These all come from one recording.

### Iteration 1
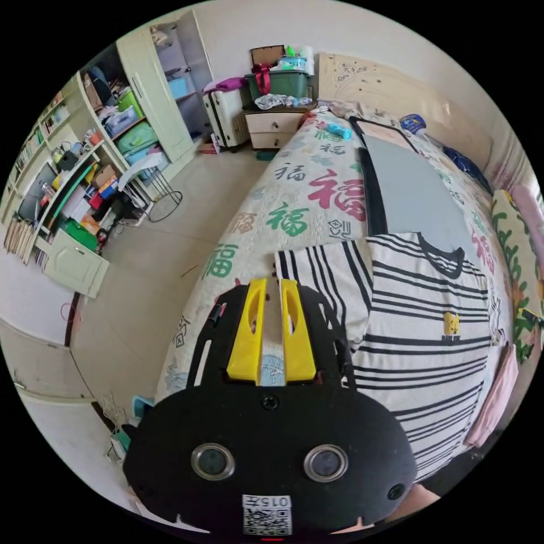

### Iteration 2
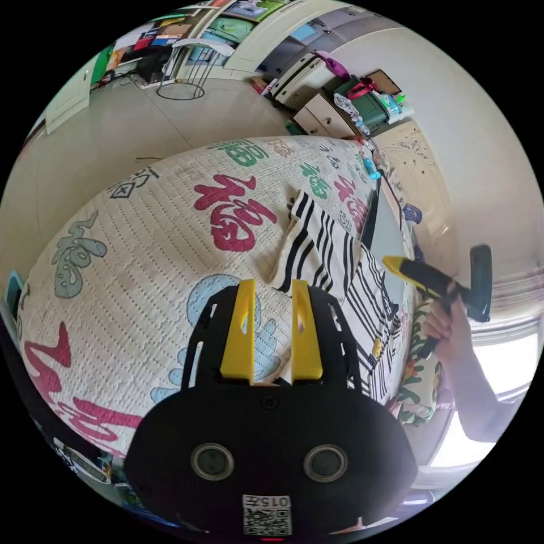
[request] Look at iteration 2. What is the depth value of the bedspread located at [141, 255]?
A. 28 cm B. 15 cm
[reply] B
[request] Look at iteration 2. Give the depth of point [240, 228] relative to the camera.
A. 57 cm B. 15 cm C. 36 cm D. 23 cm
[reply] D
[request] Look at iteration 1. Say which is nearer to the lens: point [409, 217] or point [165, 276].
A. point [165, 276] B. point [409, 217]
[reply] B
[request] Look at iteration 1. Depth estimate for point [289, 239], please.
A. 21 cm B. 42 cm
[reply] B
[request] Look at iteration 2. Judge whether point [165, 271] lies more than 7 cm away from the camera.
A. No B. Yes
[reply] B
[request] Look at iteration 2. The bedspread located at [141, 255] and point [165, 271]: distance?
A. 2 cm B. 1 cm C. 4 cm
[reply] C
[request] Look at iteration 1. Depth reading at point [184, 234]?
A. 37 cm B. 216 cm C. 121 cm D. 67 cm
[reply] C
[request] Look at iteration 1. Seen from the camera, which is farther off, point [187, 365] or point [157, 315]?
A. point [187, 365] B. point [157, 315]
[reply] B
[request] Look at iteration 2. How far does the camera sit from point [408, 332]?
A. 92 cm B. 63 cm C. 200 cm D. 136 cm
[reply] A
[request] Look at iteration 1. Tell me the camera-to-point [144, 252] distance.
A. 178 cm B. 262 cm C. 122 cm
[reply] C
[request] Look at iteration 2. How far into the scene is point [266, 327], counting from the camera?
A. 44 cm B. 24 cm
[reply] B
